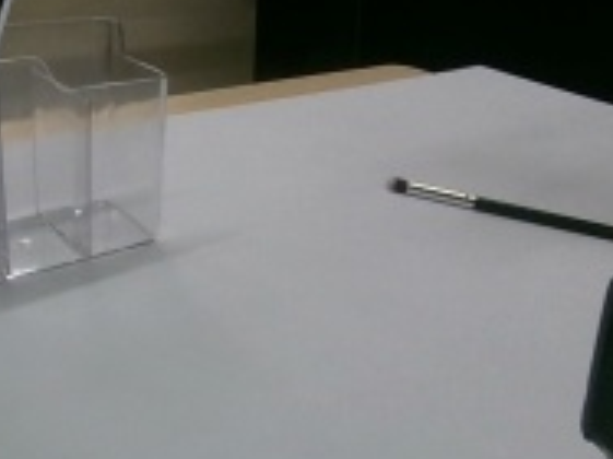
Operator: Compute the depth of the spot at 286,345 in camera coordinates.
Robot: 11.6 in
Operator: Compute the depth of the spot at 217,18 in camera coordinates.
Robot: 76.7 in
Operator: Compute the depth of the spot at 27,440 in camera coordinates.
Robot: 8.8 in
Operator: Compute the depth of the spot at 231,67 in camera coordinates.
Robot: 80.9 in
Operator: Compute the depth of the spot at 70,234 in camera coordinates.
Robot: 12.4 in
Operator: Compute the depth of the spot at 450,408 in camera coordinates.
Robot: 10.8 in
